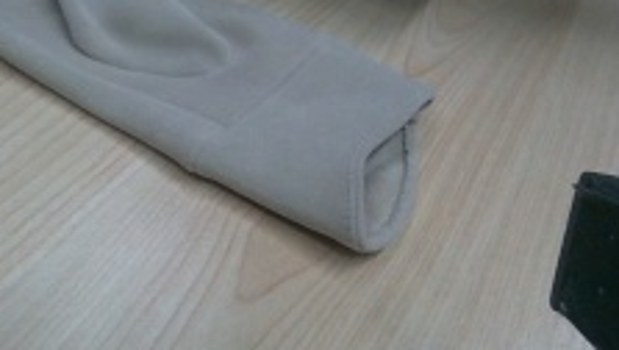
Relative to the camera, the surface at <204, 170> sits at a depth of 0.18 metres.
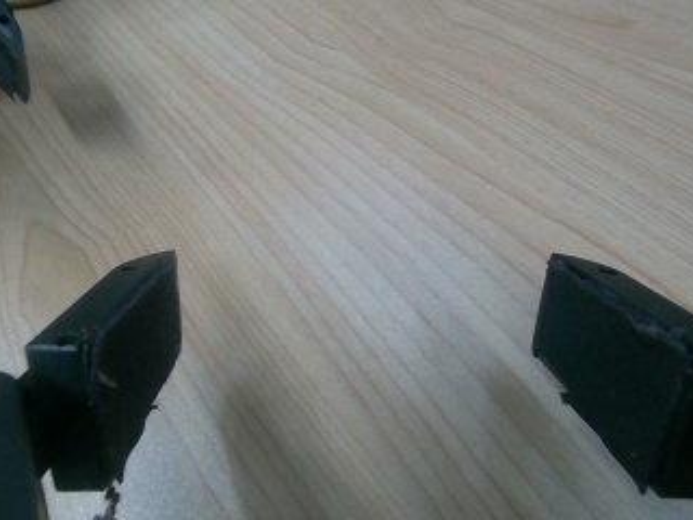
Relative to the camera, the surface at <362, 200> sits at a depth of 0.15 metres.
